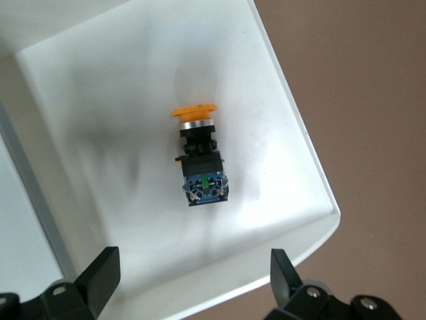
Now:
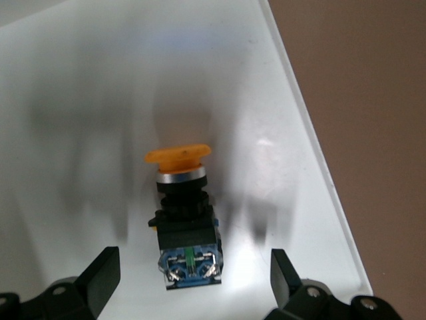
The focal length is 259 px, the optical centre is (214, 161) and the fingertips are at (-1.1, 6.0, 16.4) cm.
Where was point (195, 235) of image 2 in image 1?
[208, 165]
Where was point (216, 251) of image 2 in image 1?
[223, 177]
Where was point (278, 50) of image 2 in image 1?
[263, 37]
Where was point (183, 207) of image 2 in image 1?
[199, 144]
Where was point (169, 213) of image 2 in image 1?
[189, 150]
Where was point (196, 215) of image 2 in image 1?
[208, 151]
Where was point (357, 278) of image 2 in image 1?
[329, 204]
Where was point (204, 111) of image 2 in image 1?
[211, 81]
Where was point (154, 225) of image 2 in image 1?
[179, 159]
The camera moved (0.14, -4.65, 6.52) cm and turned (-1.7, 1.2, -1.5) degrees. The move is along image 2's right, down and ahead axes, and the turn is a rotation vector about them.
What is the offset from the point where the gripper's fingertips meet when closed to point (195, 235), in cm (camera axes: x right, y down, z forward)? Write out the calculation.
In image 1: (208, 165)
Lens distortion: small
With the camera's turn undone = (208, 165) rotated by (1.7, -1.2, 1.5) degrees = (203, 157)
Disparity in y = 157 - 235 = -78 px
Pixels from centre = 157 - 161 = -4 px
Depth = (focal length * move down - pixels from centre * move ahead) / disparity = (259 * (-4.65) - (-4) * 6.52) / (-78) = (-1204.35 - (-26.08)) / (-78) = -1178.27 / (-78) = 15.1 cm
Right of the camera = (x - centre x) * depth / focal length = (195 - 214) * 15.1 / 259 = -1.1 cm
Down from the camera = (y - centre y) * depth / focal length = (235 - 161) * 15.1 / 259 = 4.3 cm
Offset = (right, down, depth) - fingertips = (-1.1, 4.3, 15.1) - (-1.1, 6.0, 16.4) = (0.0, -1.7, -1.3) cm
Between the fingers? no
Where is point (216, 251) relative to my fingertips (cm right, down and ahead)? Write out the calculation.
In image 1: (223, 177)
Lens distortion: small
With the camera's turn undone = (223, 177) rotated by (1.7, -1.2, 1.5) degrees = (217, 169)
Disparity in y = 169 - 251 = -82 px
Pixels from centre = 169 - 161 = 8 px
Depth = (focal length * move down - pixels from centre * move ahead) / disparity = (259 * (-4.65) - 8 * 6.52) / (-82) = (-1204.35 - 52.16) / (-82) = -1256.51 / (-82) = 15.3 cm
Right of the camera = (x - centre x) * depth / focal length = (216 - 214) * 15.3 / 259 = 0.1 cm
Down from the camera = (y - centre y) * depth / focal length = (251 - 161) * 15.3 / 259 = 5.3 cm
Offset = (right, down, depth) - fingertips = (0.1, 5.3, 15.3) - (-1.1, 6.0, 16.4) = (1.2, -0.7, -1.1) cm
Between the fingers? yes
